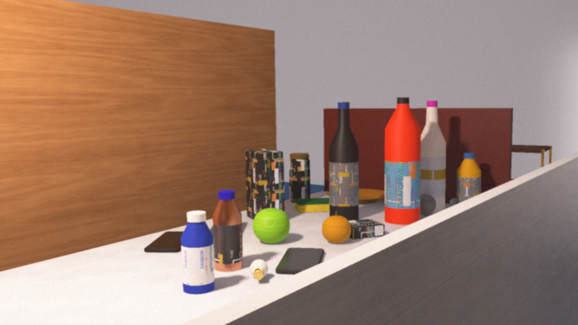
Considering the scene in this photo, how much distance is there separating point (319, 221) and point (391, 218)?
0.180 meters

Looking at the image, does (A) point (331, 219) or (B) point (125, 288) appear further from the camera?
(A) point (331, 219)

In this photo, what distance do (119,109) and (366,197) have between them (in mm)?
781

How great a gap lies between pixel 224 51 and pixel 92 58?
48.3cm

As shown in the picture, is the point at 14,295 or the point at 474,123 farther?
the point at 474,123

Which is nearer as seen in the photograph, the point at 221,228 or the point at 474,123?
the point at 221,228

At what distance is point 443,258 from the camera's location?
1.829 feet

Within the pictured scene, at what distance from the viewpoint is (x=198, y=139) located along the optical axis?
1.714 metres

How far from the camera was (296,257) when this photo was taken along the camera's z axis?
1084 mm

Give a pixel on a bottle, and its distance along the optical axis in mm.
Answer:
[402, 166], 1370 mm

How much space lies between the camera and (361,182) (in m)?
1.853

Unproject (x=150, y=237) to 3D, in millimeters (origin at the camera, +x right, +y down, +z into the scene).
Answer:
(-318, 172, 1295)

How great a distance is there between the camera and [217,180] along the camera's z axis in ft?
5.876

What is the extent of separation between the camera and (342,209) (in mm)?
1425

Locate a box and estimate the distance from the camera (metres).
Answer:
(366, 228), 1.256 metres

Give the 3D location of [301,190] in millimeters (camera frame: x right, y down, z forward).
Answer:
(39, 83, 1683)

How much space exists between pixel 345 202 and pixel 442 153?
315 mm

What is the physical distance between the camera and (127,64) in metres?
1.494

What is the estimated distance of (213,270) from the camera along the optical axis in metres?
0.927
